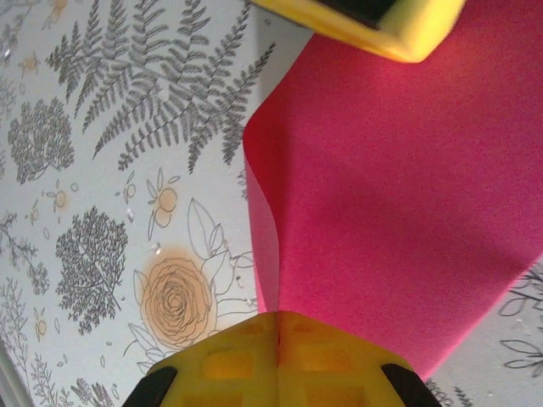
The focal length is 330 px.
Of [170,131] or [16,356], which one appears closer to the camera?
[170,131]

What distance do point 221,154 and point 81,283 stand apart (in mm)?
106

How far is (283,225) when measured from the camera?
119 mm

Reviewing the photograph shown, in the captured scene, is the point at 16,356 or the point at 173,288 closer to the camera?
the point at 173,288

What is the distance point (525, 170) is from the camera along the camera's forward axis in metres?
0.085

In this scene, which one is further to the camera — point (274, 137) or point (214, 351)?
point (274, 137)

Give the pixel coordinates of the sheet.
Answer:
(399, 186)

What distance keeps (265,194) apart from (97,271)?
10.2 cm

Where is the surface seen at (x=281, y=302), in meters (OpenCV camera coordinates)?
(0.003, 0.035, 0.117)

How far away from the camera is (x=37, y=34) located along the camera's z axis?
208mm

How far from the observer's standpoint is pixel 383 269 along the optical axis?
0.334ft

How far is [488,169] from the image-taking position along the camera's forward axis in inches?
3.51

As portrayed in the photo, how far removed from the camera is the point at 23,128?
0.682 ft

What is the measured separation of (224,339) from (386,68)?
0.091 metres

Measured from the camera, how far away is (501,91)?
0.289 ft

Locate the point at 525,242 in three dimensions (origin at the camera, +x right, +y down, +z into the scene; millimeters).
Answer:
(66, 10, 86)

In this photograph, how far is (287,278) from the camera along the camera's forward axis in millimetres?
117

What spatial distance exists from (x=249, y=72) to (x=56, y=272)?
151 millimetres
